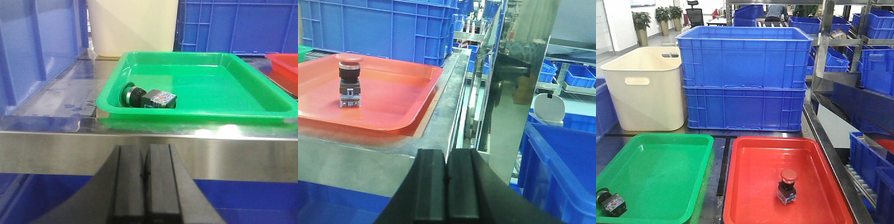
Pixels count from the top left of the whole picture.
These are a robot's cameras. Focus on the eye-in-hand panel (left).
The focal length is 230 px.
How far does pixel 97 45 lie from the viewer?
606 mm

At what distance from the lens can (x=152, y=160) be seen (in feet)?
0.31

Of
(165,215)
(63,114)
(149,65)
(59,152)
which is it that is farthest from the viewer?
(149,65)

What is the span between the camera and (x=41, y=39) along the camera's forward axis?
14.59 inches

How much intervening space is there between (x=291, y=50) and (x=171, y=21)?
0.34 m

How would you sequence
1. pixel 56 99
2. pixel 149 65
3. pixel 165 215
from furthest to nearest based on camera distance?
pixel 149 65, pixel 56 99, pixel 165 215

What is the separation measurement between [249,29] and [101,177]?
2.093 feet

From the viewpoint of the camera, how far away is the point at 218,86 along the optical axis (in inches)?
17.07

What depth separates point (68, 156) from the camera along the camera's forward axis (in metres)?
0.26

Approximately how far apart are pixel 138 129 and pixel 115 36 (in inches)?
15.72

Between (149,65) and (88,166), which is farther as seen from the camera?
(149,65)

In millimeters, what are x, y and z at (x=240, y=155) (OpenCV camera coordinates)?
(99, 47, 257)

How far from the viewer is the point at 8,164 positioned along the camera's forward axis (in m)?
0.27

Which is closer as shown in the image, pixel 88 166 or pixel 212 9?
pixel 88 166

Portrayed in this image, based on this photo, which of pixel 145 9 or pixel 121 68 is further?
pixel 145 9

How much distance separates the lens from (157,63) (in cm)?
55.0

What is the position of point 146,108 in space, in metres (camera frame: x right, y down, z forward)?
(-0.003, -0.004, 0.279)

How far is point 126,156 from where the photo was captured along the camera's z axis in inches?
3.90

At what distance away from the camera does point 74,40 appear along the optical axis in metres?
0.55

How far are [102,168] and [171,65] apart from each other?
47.7 centimetres

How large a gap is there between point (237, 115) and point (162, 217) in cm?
22.2

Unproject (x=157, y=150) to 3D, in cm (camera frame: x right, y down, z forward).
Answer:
(0.4, 1.7, 10.2)

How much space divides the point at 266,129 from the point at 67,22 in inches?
17.58
